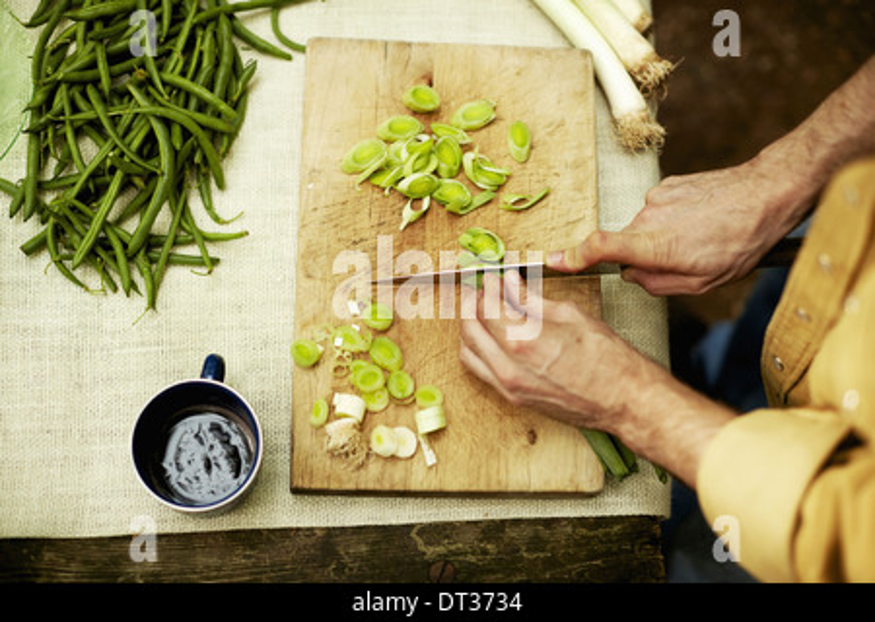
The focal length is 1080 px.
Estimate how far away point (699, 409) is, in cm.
71.0
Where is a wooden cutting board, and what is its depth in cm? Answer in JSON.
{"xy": [385, 249], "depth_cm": 81.8}
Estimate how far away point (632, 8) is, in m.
0.89
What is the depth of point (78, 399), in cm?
82.1
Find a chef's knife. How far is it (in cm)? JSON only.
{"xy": [539, 269], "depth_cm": 80.0}
